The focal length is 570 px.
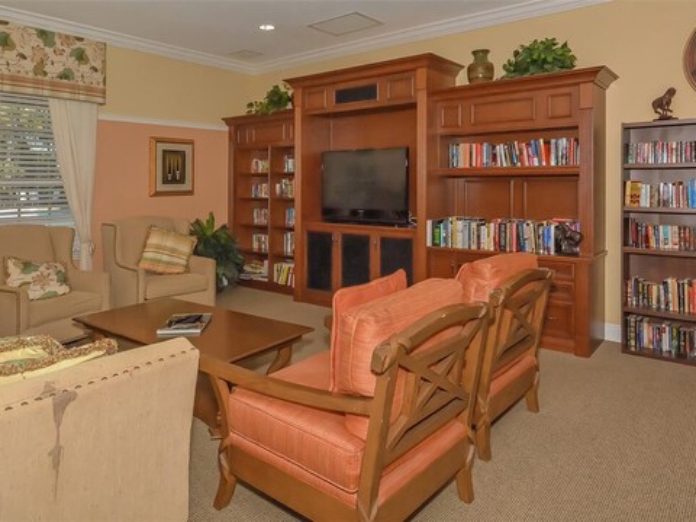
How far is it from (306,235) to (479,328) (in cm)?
420

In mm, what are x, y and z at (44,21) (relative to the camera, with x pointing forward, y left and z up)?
(5170, 2754, 2175)

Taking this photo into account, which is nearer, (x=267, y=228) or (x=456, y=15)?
(x=456, y=15)

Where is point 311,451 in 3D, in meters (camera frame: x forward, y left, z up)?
(1.87, 0.12, -0.62)

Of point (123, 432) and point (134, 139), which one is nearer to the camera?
point (123, 432)

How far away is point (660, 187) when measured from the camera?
4143 mm

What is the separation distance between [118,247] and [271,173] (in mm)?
2039

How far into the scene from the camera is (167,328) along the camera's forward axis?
10.3ft

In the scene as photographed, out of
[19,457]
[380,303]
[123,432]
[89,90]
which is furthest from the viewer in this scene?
[89,90]

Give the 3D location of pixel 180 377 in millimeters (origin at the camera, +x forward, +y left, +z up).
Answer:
(1441, 423, -294)

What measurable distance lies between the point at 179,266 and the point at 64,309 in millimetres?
1327

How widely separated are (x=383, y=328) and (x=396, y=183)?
3848mm

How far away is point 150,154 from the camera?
6214 millimetres

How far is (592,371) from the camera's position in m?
3.92

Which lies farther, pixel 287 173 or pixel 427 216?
pixel 287 173

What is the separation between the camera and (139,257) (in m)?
5.39

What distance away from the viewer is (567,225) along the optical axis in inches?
174

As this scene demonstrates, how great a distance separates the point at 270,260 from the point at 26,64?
3091 millimetres

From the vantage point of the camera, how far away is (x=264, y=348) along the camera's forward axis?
2878 mm

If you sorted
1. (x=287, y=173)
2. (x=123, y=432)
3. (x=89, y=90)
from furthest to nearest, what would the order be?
(x=287, y=173) → (x=89, y=90) → (x=123, y=432)

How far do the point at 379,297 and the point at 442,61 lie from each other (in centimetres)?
356

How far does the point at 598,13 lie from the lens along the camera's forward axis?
15.1 feet

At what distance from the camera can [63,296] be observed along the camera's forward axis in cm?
425
